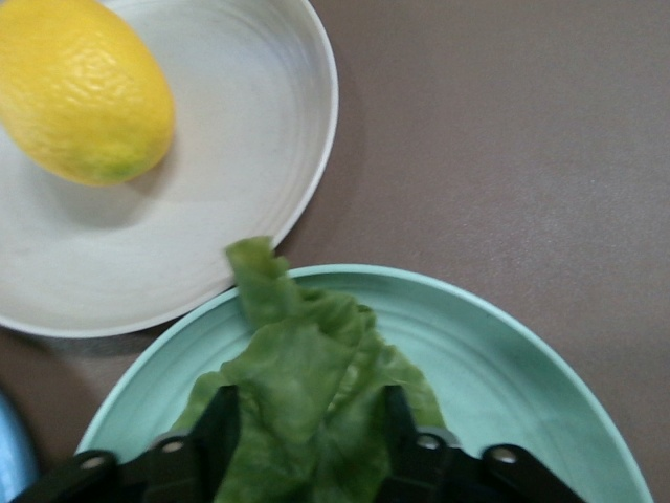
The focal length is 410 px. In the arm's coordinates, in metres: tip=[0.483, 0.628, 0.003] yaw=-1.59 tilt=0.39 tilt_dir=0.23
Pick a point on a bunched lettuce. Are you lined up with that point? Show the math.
Bunched lettuce: at (310, 389)
Going straight down, the gripper lands at: (310, 400)
Offset right in the picture ≈ 0.004 m
Offset up in the picture ≈ 0.006 m
Picture right, in the arm's axes = (cos(yaw), sin(yaw)) = (cos(-1.59), sin(-1.59)) = (-0.019, -1.000)
Picture up, in the arm's axes = (-sin(yaw), cos(yaw)) = (1.000, -0.019)
Move = offset right × picture right + offset up × picture up = 0.004 × (-0.019, -1.000) + 0.006 × (1.000, -0.019) = (0.006, -0.004) m
Goal = tip + move = (0.483, 0.628) + (0.006, -0.004) = (0.489, 0.624) m
Length of the move = √(0.006² + (-0.004)²) = 0.007 m
Lined up (within 0.02 m)? 0.007 < 0.02, so yes
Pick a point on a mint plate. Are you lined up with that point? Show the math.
Mint plate: at (503, 367)
Going straight down, the gripper lands at: (310, 400)
Offset right in the picture ≈ 0.075 m
Offset up in the picture ≈ 0.011 m
Picture right, in the arm's axes = (cos(yaw), sin(yaw)) = (cos(-1.59), sin(-1.59)) = (-0.019, -1.000)
Picture up, in the arm's axes = (-sin(yaw), cos(yaw)) = (1.000, -0.019)
Move = offset right × picture right + offset up × picture up = 0.075 × (-0.019, -1.000) + 0.011 × (1.000, -0.019) = (0.010, -0.075) m
Goal = tip + move = (0.483, 0.628) + (0.010, -0.075) = (0.493, 0.553) m
Length of the move = √(0.010² + (-0.075)²) = 0.076 m
Lined up (within 0.02 m)? 0.076 ≥ 0.02, so no
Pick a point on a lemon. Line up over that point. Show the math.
Lemon: at (84, 94)
Going straight down, the gripper lands at: (310, 400)
Offset right in the picture ≈ -0.069 m
Offset up in the picture ≈ 0.106 m
Picture right, in the arm's axes = (cos(yaw), sin(yaw)) = (cos(-1.59), sin(-1.59)) = (-0.019, -1.000)
Picture up, in the arm's axes = (-sin(yaw), cos(yaw)) = (1.000, -0.019)
Move = offset right × picture right + offset up × picture up = -0.069 × (-0.019, -1.000) + 0.106 × (1.000, -0.019) = (0.107, 0.067) m
Goal = tip + move = (0.483, 0.628) + (0.107, 0.067) = (0.590, 0.695) m
Length of the move = √(0.107² + 0.067²) = 0.126 m
Lined up already (within 0.02 m)? 0.126 ≥ 0.02, so no
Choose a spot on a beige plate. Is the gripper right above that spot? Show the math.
Beige plate: at (251, 157)
Going straight down, the gripper lands at: (310, 400)
Offset right in the picture ≈ -0.026 m
Offset up in the picture ≈ 0.107 m
Picture right, in the arm's axes = (cos(yaw), sin(yaw)) = (cos(-1.59), sin(-1.59)) = (-0.019, -1.000)
Picture up, in the arm's axes = (-sin(yaw), cos(yaw)) = (1.000, -0.019)
Move = offset right × picture right + offset up × picture up = -0.026 × (-0.019, -1.000) + 0.107 × (1.000, -0.019) = (0.107, 0.024) m
Goal = tip + move = (0.483, 0.628) + (0.107, 0.024) = (0.590, 0.652) m
Length of the move = √(0.107² + 0.024²) = 0.110 m
Lined up (within 0.02 m)? 0.110 ≥ 0.02, so no
